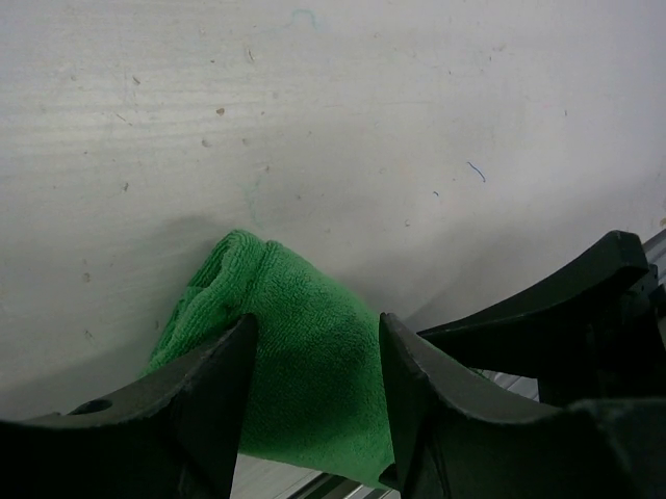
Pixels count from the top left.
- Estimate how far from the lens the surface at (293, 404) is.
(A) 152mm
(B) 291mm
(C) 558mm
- A
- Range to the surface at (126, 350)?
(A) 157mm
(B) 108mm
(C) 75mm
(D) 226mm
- A
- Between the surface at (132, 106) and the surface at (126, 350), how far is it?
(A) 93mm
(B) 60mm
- A
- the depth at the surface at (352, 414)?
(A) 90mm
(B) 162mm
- B
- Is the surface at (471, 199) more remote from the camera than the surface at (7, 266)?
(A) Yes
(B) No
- A
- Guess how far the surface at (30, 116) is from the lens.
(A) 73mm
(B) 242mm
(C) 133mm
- C
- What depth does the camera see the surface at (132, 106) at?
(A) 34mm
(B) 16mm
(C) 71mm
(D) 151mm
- D
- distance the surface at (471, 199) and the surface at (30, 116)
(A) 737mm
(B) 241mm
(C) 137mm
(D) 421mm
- B
